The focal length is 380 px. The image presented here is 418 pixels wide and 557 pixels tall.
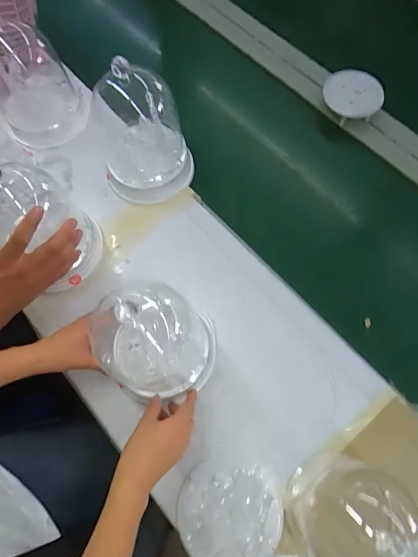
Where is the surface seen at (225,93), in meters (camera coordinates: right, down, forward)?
(0.033, -0.381, 0.787)

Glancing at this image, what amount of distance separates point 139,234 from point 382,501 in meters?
0.49

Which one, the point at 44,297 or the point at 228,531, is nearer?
the point at 228,531

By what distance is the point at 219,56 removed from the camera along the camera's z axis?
0.75 m

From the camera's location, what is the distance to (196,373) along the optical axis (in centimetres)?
52.1

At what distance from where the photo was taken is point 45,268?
20.38 inches

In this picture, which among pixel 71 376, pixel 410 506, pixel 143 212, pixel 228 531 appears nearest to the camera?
pixel 410 506

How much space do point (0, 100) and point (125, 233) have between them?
0.36 meters

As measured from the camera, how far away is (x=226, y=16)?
2.467 ft

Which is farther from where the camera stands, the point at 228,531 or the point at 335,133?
the point at 335,133

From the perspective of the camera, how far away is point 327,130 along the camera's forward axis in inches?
28.21

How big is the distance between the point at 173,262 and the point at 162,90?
264 mm

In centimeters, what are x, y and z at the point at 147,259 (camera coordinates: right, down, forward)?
(-10.1, -3.1, 62.4)

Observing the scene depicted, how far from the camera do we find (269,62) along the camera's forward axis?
0.79 meters

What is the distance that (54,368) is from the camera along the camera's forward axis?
48.4 cm

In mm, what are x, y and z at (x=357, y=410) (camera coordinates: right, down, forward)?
(206, 183, 530)

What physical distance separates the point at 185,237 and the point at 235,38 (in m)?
0.45

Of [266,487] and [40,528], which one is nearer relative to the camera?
[40,528]

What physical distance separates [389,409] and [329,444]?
0.10 m

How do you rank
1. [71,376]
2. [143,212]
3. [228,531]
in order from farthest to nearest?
[143,212]
[71,376]
[228,531]

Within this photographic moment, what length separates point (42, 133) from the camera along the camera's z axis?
2.326 feet

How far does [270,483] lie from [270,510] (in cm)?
3.0

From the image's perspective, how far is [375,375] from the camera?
0.54 m
